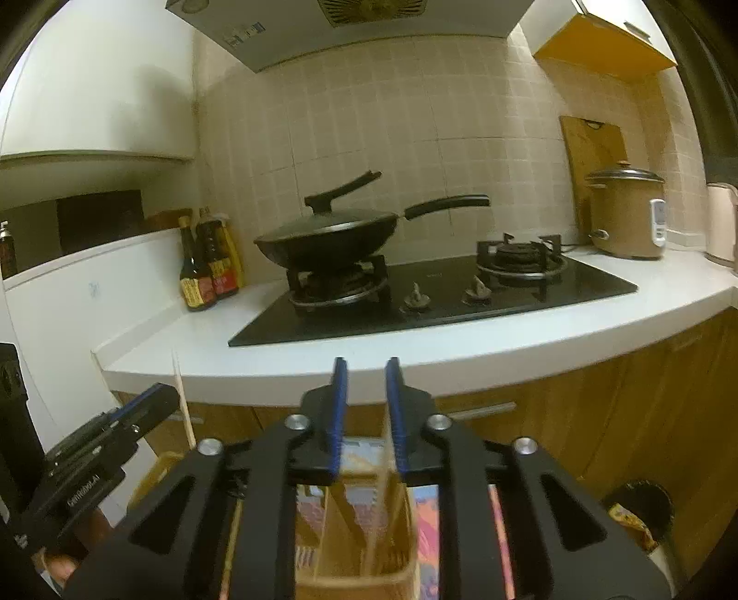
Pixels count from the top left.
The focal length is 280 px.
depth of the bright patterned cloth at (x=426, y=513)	22.3 cm
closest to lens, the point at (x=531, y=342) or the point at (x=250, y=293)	the point at (x=531, y=342)
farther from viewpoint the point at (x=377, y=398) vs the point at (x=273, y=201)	the point at (x=273, y=201)
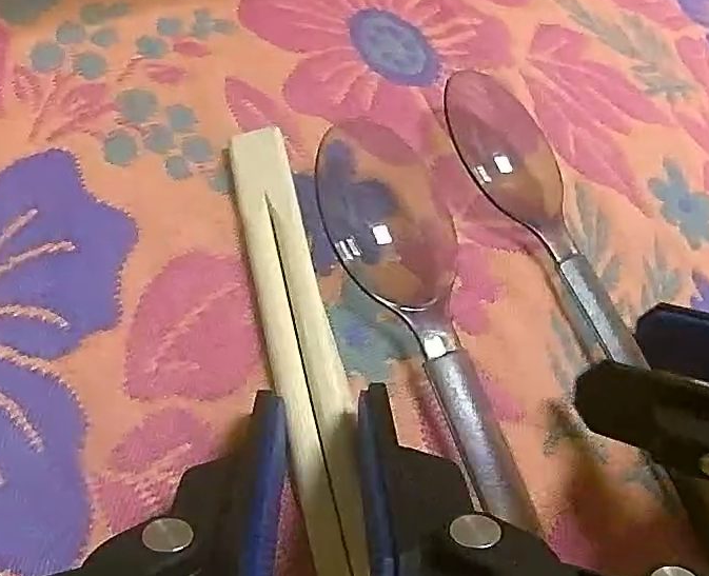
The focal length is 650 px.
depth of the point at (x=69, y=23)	17.1 cm
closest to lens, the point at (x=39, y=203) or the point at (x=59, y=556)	the point at (x=59, y=556)
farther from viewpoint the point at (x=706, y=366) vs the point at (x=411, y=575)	the point at (x=706, y=366)
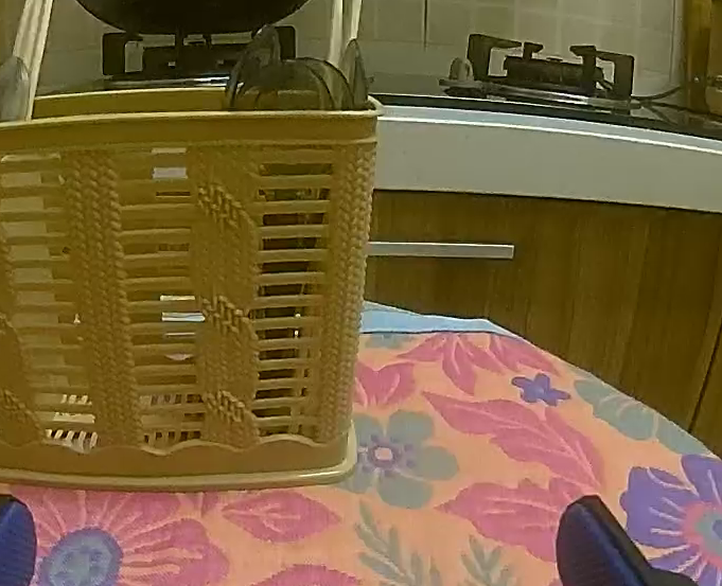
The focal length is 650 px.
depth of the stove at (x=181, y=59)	68.9 cm
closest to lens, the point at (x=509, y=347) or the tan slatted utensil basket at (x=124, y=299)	the tan slatted utensil basket at (x=124, y=299)
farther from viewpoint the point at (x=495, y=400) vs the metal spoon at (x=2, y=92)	the point at (x=495, y=400)
